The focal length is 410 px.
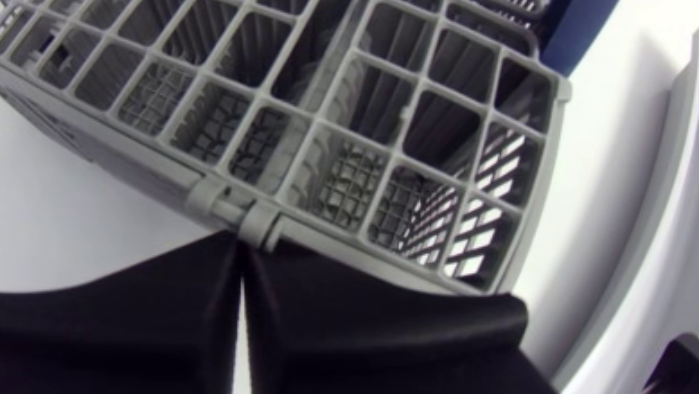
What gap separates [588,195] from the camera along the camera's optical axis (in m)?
0.23

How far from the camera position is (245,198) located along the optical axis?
3.41 inches

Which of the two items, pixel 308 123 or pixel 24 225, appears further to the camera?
pixel 24 225

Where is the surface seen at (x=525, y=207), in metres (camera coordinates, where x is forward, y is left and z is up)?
(0.095, -0.044, -0.004)

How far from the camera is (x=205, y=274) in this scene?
67 millimetres

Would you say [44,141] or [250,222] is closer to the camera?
[250,222]

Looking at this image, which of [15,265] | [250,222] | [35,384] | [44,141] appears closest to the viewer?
[35,384]

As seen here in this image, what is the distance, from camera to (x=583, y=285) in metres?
0.21

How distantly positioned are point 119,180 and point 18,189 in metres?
0.07

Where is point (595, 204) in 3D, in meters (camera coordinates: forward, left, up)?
(0.228, -0.160, -0.012)

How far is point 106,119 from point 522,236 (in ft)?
0.34

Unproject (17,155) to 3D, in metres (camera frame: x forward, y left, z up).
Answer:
(0.182, 0.193, 0.017)

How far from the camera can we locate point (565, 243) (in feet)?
0.72

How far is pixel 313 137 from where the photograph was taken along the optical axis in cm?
9.3

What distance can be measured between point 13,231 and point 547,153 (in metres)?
0.25

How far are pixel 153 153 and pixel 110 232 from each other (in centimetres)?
12.6

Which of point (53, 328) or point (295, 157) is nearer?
point (53, 328)

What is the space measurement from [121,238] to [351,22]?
15.6 centimetres

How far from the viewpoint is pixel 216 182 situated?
0.09 m

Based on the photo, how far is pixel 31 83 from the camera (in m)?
0.08

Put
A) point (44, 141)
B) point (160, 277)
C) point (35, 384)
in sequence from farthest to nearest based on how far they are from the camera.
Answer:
1. point (44, 141)
2. point (160, 277)
3. point (35, 384)

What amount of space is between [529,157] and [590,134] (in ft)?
0.61

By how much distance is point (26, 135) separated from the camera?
18.6 centimetres
